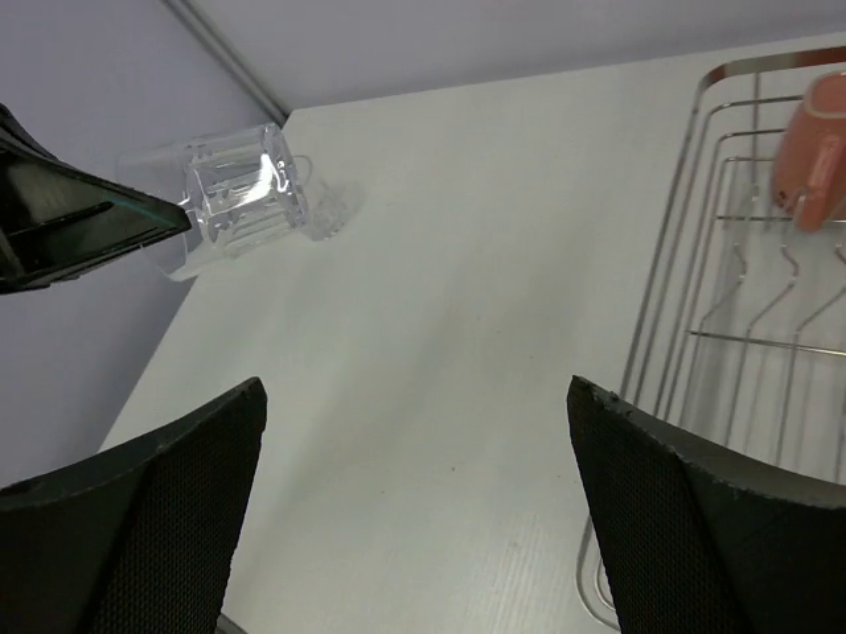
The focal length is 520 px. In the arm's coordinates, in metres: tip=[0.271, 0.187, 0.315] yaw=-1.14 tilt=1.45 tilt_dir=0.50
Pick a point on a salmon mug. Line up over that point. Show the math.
Salmon mug: at (813, 151)
Spot straight below the gripper: (613, 544)
Offset right in the image ≈ 0.191 m
Offset up in the image ≈ 0.213 m
Image right, in the arm's axes = (cos(yaw), sin(yaw)) = (cos(-1.14), sin(-1.14)) = (0.418, -0.909)
Image up, in the arm's axes = (-sin(yaw), cos(yaw)) = (0.909, 0.418)
Move = offset right × image right + offset up × image up = 0.191 × (0.418, -0.909) + 0.213 × (0.909, 0.418) = (0.273, -0.085) m
Goal = tip + move = (0.271, 0.187) + (0.273, -0.085) = (0.544, 0.102) m
Length of the move = √(0.273² + (-0.085)²) = 0.286 m
Lined up before moving (within 0.02 m)? 0.286 ≥ 0.02, so no
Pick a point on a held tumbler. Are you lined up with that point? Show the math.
Held tumbler: at (245, 185)
Spot straight below the gripper: (613, 544)
Offset right in the image ≈ -0.115 m
Offset up in the image ≈ 0.155 m
Image right, in the arm's axes = (cos(yaw), sin(yaw)) = (cos(-1.14), sin(-1.14)) = (0.418, -0.909)
Image up, in the arm's axes = (-sin(yaw), cos(yaw)) = (0.909, 0.418)
Move = offset right × image right + offset up × image up = -0.115 × (0.418, -0.909) + 0.155 × (0.909, 0.418) = (0.093, 0.169) m
Goal = tip + move = (0.271, 0.187) + (0.093, 0.169) = (0.364, 0.356) m
Length of the move = √(0.093² + 0.169²) = 0.193 m
Lined up (within 0.02 m)? 0.193 ≥ 0.02, so no
